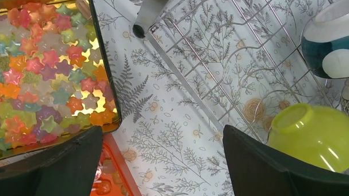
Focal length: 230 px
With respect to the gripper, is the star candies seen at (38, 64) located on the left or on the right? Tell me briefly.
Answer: Easy: left.
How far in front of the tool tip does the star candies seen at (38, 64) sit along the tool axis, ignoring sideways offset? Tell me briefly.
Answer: Around 0.14 m to go.
